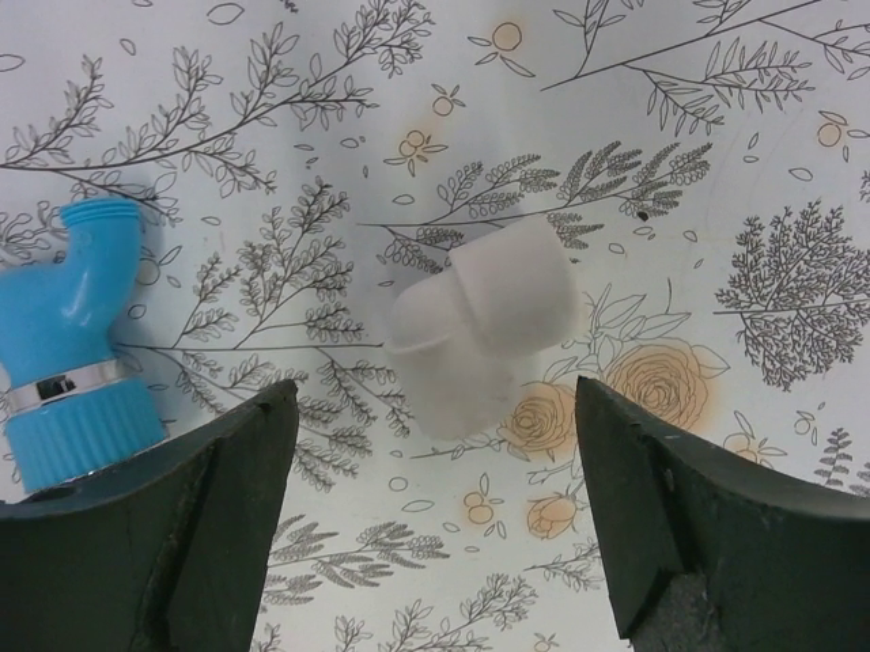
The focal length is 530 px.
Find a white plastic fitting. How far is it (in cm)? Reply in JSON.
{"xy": [469, 326], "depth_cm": 15.5}
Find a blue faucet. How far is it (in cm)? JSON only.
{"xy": [83, 414], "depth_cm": 14.7}
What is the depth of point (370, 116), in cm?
16.2
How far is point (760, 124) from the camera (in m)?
0.166
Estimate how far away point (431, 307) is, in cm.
16.0
